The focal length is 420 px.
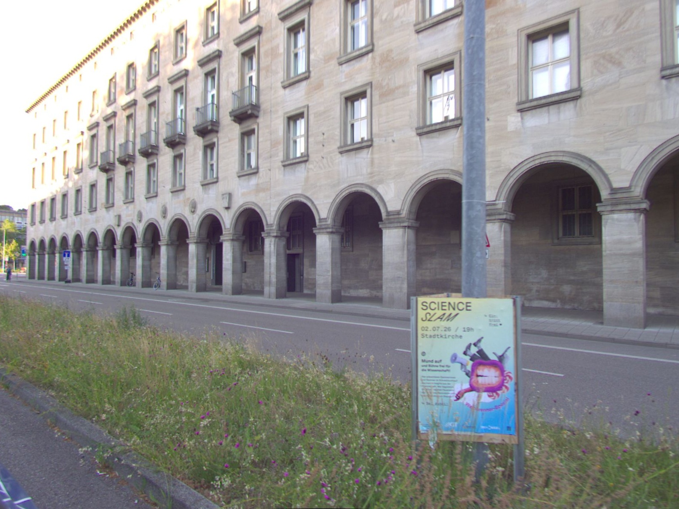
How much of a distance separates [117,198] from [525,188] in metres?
29.9

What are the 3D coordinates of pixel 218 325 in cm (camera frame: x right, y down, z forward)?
(-338, 193, 1167)

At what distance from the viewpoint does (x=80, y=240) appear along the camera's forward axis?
3963 centimetres

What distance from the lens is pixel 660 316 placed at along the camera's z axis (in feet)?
45.7

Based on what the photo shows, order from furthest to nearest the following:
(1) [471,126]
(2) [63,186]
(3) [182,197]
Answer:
(2) [63,186]
(3) [182,197]
(1) [471,126]

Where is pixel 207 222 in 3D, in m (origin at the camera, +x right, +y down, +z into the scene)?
(-8.07, -1.88, 25.58)

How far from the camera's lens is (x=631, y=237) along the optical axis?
11.7 m

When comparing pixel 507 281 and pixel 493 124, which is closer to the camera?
pixel 493 124

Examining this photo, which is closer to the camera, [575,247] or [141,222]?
[575,247]

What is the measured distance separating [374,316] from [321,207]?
6.11 m

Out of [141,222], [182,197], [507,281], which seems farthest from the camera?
[141,222]

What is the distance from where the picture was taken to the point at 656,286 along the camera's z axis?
558 inches

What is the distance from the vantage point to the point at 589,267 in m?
15.4

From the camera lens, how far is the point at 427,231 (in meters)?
19.4

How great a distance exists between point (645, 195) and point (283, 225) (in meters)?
14.6

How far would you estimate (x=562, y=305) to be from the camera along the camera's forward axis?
15876mm

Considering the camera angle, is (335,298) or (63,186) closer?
(335,298)

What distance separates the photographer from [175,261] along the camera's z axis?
93.0ft

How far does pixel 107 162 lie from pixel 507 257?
106 ft

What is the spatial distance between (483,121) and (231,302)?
18.7m

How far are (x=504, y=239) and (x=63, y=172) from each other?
44.0 metres

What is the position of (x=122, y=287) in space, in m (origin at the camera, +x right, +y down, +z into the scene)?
(-17.00, 2.55, 32.47)

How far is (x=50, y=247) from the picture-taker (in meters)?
44.3
